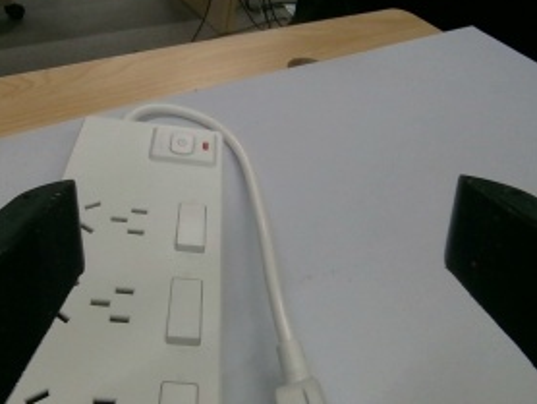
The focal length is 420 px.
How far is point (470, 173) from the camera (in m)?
0.311
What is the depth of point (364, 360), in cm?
20.0
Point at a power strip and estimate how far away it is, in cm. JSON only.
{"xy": [128, 350], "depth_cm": 16.2}
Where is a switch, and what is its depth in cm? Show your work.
Location: (188, 287)
Edges: (182, 345), (186, 279)
Size in the image = sqrt((186 - 182)**2 + (345 - 279)**2) = 66 px
Real size ~ 2.8 cm
Distance from the camera = focal length * real size / size in the image = 420 * 2.8 / 66 = 17.8 cm
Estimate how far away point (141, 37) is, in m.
1.647
